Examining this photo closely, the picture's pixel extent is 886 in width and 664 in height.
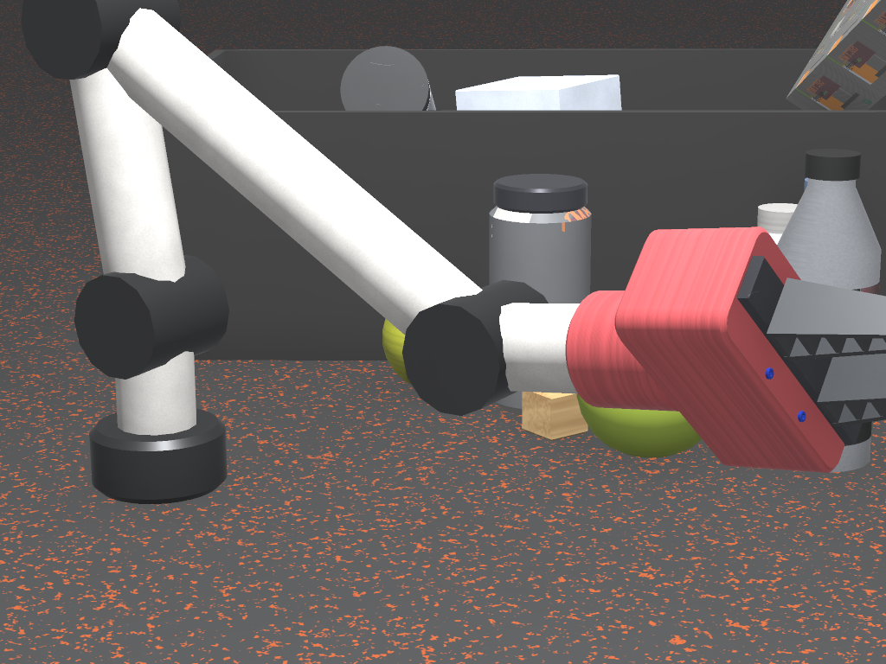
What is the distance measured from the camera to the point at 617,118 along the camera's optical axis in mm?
1229

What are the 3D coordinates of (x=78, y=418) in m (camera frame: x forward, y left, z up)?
(1.149, 0.224, -0.053)

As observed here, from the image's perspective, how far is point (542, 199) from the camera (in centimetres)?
111.2

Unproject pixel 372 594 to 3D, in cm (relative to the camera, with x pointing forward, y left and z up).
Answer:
(87.6, 3.3, -12.3)

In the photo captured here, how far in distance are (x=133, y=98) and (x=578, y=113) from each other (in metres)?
0.363

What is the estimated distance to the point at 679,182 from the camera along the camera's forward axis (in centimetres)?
123.9

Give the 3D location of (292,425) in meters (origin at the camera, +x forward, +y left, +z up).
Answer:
(1.133, 0.091, -0.057)

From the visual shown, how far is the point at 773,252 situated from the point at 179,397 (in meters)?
0.353

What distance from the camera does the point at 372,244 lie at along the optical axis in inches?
36.53

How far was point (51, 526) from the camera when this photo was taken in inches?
38.02

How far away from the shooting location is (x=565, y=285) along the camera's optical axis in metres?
1.126

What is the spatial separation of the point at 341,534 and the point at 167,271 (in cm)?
16.8

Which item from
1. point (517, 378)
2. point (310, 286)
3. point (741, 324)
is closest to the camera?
point (741, 324)

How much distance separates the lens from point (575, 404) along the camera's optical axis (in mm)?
1105

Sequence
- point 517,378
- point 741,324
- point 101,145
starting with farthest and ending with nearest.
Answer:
point 101,145
point 517,378
point 741,324

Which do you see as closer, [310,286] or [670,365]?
[670,365]

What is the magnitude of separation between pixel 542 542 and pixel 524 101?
0.522 metres

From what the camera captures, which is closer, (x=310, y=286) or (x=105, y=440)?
(x=105, y=440)

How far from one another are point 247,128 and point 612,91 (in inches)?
20.95

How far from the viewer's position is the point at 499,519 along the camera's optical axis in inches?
38.33

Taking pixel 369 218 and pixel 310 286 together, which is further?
pixel 310 286

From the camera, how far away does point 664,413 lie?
1031 mm

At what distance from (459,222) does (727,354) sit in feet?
1.590
